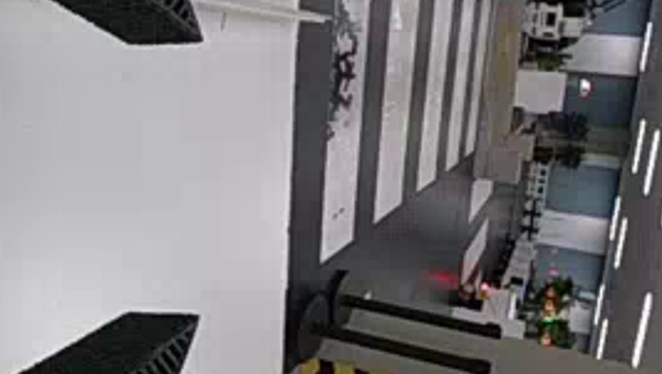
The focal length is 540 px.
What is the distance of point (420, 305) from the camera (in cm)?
496.4

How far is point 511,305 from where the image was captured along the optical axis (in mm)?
6685

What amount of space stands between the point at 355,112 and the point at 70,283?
2.462m

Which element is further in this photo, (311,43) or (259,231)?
(311,43)

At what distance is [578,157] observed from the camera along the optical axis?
13.338m

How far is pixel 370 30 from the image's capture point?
2812mm

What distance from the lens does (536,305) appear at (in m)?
10.341

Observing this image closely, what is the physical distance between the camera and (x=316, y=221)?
2575mm

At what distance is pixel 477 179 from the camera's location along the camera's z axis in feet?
21.767

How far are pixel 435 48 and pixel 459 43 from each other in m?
0.851

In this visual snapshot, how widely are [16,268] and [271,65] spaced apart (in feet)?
1.066

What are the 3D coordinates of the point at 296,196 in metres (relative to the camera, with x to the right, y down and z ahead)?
(-0.140, 0.042, 2.342)

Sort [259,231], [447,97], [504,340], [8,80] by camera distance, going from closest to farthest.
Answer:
[8,80], [259,231], [504,340], [447,97]

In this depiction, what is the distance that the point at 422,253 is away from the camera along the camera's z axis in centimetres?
470.0

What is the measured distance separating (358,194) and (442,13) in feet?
6.128

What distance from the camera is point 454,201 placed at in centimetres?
569.7

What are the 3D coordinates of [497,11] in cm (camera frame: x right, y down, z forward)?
(198.6, -210.3, 619.0)

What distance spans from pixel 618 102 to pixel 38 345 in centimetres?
1473.4

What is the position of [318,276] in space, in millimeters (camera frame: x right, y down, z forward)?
(-52, 442, 2699)

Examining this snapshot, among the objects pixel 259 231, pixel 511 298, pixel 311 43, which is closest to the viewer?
pixel 259 231

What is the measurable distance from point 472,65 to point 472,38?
314 mm
